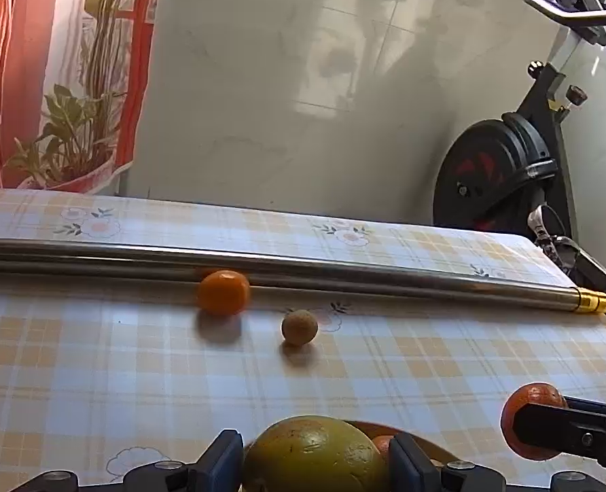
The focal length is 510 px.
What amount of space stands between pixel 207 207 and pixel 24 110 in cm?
53.8

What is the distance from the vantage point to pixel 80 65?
3.041ft

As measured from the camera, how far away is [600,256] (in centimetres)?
125.0

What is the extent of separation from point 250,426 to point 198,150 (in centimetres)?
127.3

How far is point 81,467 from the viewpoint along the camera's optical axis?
0.24 m

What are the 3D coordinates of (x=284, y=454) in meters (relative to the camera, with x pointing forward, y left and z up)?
(0.129, 0.005, -0.056)

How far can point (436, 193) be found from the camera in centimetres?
159.1

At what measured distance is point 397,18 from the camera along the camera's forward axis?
55.36 inches

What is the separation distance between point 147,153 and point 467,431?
129.7 cm

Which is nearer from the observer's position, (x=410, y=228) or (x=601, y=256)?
(x=410, y=228)

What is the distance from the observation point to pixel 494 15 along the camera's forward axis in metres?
1.44

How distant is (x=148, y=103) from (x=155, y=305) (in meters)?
1.13

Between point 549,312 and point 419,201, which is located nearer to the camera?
point 549,312

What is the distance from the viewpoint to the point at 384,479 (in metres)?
0.13

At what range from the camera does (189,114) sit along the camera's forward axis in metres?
1.41

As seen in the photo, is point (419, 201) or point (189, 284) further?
point (419, 201)

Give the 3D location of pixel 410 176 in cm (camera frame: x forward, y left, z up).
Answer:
(170.4, -36.4, 24.3)
